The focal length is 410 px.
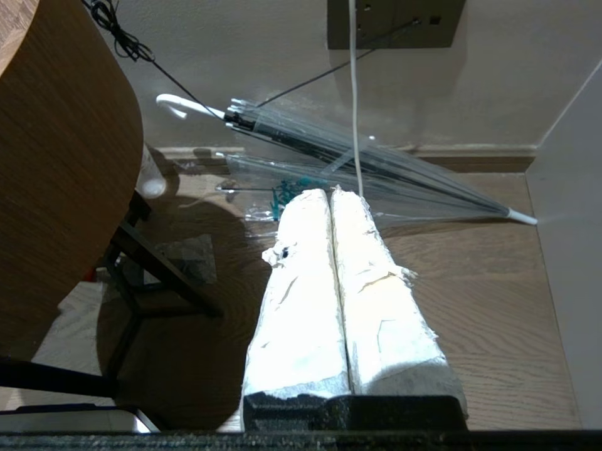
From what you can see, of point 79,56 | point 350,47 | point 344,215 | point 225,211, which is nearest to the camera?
point 344,215

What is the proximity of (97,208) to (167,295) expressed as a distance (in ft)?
1.492

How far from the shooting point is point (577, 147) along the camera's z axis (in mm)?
638

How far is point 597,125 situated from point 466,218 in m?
0.251

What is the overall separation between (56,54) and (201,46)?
1.202 feet

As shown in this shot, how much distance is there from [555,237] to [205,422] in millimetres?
678

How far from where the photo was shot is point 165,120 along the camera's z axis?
2.407ft

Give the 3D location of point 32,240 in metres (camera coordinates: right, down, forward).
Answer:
(-0.181, 0.010, 0.267)

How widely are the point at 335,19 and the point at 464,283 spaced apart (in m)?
0.492

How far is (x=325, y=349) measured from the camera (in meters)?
0.072

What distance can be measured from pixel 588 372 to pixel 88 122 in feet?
2.391

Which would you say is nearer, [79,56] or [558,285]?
[79,56]

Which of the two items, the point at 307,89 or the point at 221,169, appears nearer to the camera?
the point at 307,89

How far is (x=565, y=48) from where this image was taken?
0.568m

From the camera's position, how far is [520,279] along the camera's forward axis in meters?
0.726

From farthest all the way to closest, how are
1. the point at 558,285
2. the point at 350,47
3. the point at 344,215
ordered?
the point at 558,285, the point at 350,47, the point at 344,215

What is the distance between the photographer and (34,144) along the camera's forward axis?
245mm

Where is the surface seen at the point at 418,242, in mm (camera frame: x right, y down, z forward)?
(221, 32, 770)

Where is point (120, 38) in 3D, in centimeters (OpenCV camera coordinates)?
(-23.8, -24.6, 52.4)

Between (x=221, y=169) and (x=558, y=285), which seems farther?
(x=221, y=169)

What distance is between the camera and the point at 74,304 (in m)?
0.753

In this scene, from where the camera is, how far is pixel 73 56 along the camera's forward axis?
27.2 centimetres

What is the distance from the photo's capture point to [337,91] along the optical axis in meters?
0.660
